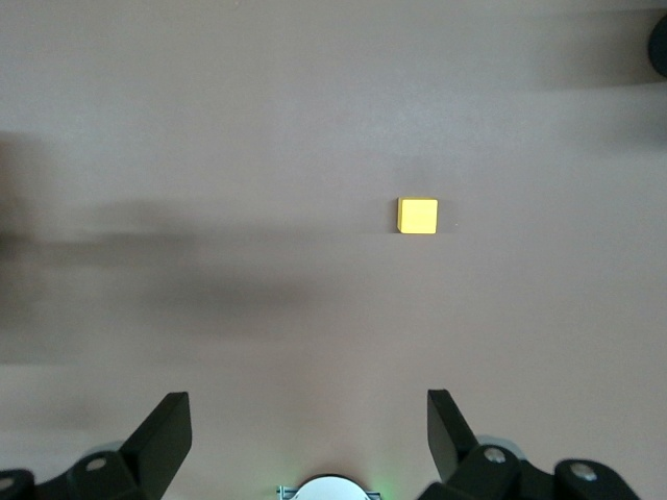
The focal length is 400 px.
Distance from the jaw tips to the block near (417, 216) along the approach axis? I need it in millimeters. 423 mm
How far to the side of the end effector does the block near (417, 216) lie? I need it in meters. right: 0.131 m
